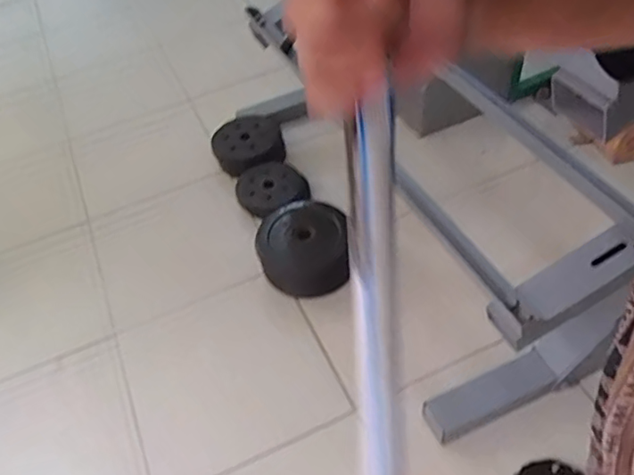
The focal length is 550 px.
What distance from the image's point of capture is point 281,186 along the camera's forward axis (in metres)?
1.333

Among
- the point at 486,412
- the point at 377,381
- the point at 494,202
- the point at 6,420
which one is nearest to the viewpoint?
the point at 377,381

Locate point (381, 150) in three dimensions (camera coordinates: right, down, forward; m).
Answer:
(0.026, -0.036, 0.226)

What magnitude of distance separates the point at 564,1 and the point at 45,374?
1.183 meters

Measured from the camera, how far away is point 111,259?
136.0 centimetres

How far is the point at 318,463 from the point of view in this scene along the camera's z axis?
0.971 meters

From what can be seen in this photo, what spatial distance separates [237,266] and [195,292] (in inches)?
4.49

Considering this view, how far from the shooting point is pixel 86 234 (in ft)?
4.611

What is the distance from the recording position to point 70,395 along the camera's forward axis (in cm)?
114.4

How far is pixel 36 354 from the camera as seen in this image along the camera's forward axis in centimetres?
117.0

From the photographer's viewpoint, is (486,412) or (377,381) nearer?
(377,381)

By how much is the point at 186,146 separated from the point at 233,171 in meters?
0.309

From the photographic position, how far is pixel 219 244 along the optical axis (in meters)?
1.393

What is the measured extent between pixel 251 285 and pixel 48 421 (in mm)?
511

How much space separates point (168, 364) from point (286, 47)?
2.561ft

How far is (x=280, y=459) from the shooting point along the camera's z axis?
976 mm

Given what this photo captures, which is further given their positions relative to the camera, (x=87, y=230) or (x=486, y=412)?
(x=87, y=230)

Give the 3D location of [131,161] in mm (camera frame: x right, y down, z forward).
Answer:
(-537, -217, 1568)

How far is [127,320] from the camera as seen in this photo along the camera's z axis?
1220 mm

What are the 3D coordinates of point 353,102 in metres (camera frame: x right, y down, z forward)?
(0.014, -0.053, 0.216)

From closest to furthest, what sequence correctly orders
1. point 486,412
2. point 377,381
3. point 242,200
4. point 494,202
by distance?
point 377,381, point 486,412, point 242,200, point 494,202

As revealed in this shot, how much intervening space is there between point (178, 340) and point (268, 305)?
0.734 feet

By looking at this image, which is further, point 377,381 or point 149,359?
point 149,359
